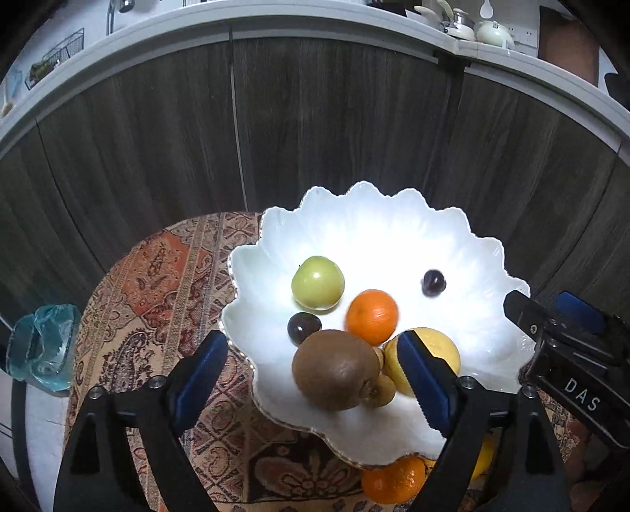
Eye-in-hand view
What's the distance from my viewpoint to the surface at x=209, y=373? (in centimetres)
~8.7 centimetres.
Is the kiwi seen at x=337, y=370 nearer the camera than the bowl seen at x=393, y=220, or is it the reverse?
The kiwi.
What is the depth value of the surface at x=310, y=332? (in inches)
~7.5 inches.
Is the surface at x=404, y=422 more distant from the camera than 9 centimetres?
Yes.
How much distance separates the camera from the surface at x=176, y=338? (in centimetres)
~20.3 centimetres.
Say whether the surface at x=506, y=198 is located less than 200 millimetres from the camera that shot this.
No.
